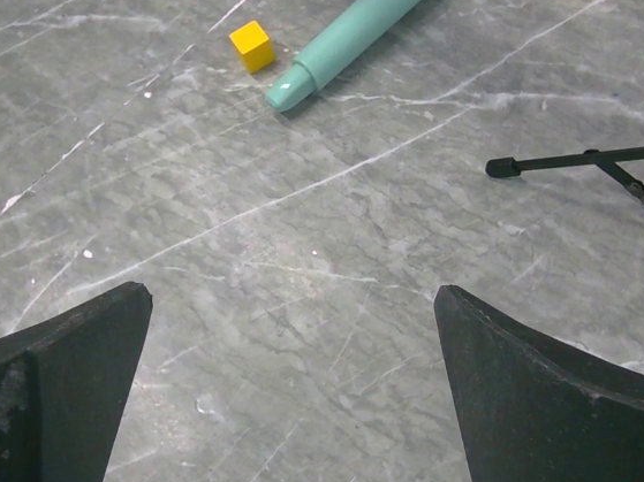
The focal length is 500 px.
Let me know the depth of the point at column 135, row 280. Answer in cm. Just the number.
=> 36.1
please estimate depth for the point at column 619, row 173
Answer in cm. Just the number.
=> 31.4
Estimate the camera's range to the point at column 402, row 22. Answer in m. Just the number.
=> 0.411
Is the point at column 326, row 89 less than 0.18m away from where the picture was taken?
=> No
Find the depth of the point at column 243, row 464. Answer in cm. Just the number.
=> 31.2
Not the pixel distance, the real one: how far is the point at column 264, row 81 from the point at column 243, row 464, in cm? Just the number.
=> 28.7
